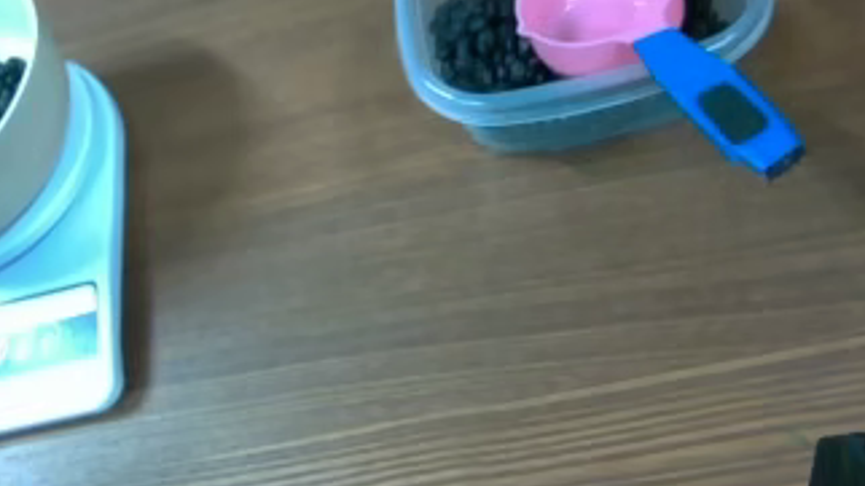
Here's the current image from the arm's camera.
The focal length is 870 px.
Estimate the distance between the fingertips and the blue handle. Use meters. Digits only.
0.260
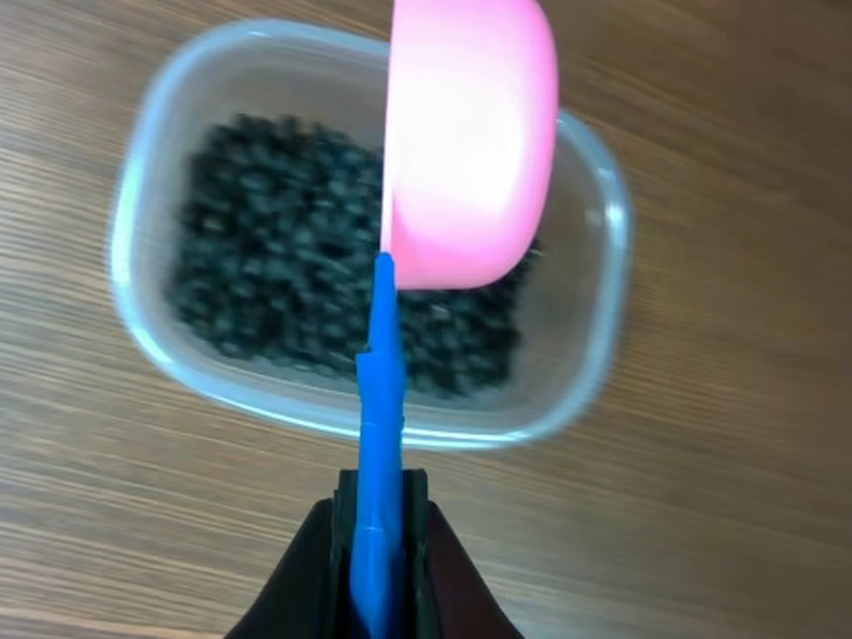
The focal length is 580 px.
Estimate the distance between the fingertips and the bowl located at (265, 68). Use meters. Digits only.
0.146
